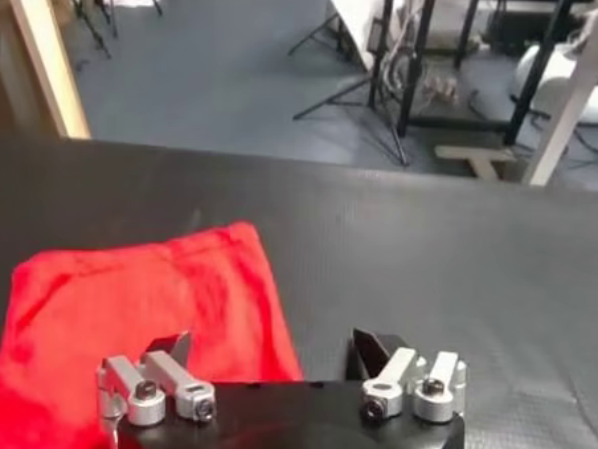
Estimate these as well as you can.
As seen in the photo, which lies farther from the camera: the red sleeve @ (x=147, y=306) or the surface at (x=224, y=142)? Answer: The surface at (x=224, y=142) is more distant.
Is the surface at (x=447, y=309) further back in the scene than the surface at (x=118, y=54)? Answer: No.
From where this photo was taken, how far away is the surface at (x=368, y=326)? Answer: 23.3 cm.
i need the depth for the surface at (x=76, y=23) Answer: Roughly 335.9 cm from the viewpoint.
What's farther from the viewpoint: the surface at (x=547, y=82) or the surface at (x=269, y=224)? Answer: The surface at (x=547, y=82), I'd say.
The surface at (x=368, y=326) is how far from the red sleeve @ (x=147, y=306)? Answer: I get 11.9 cm.
